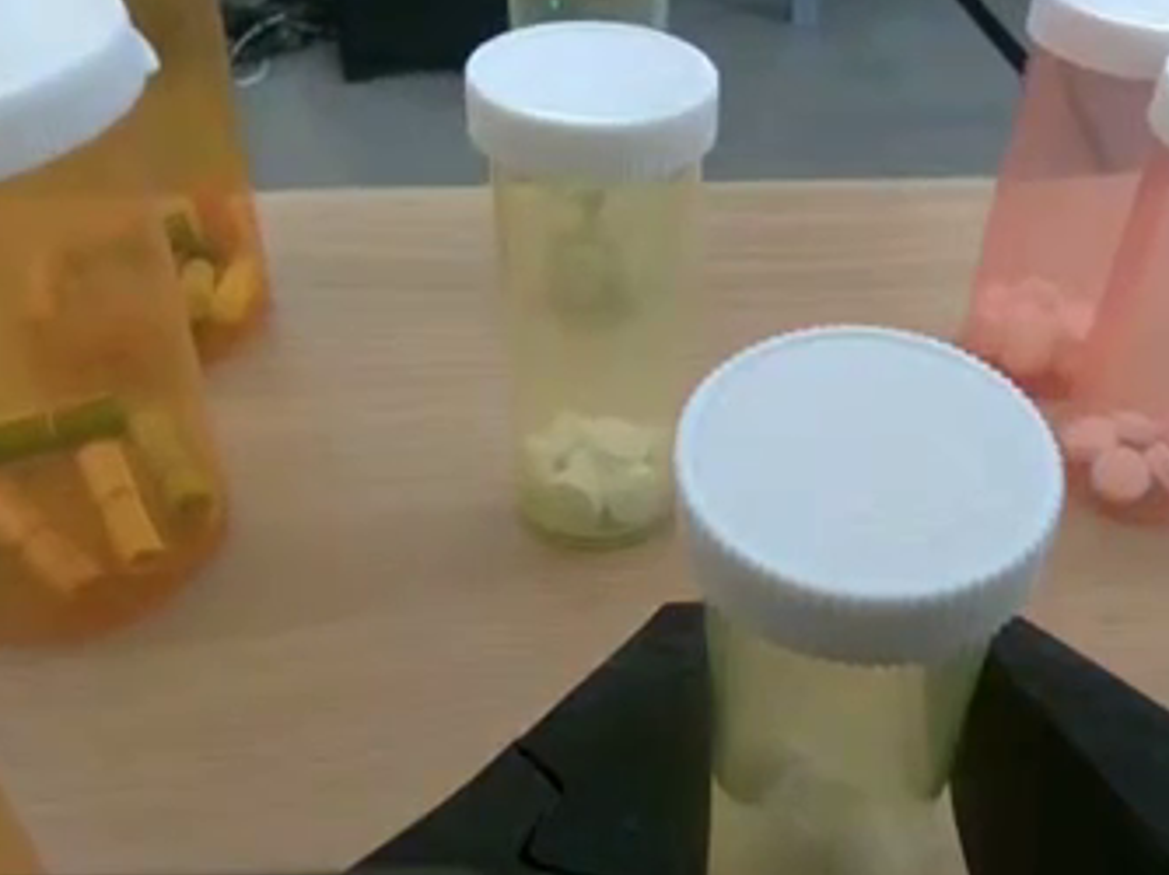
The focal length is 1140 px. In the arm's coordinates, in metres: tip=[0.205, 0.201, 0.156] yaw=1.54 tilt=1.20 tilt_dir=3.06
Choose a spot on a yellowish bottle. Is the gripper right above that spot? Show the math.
Yellowish bottle: at (862, 624)
Going straight down, the gripper lands at: (820, 656)
Error right in the picture: about -0.003 m
Error up in the picture: about -0.022 m (measured in the arm's xy plane; from this camera angle, the point appears above the landing spot)
Picture right, in the arm's axes = (cos(yaw), sin(yaw)) = (cos(1.54), sin(1.54)) = (0.031, 1.000)
Picture up, in the arm's axes = (-sin(yaw), cos(yaw)) = (-1.000, 0.031)
Move = error right * picture right + error up * picture up = -0.003 * (0.031, 1.000) + (-0.022) * (-1.000, 0.031) = (0.022, -0.004) m
New position = tip + move = (0.205, 0.201) + (0.022, -0.004) = (0.227, 0.197) m
Length of the move = sqrt(0.022^2 + (-0.004)^2) = 0.022 m
Lined up (within 0.02 m)? 0.022 >= 0.02, so no
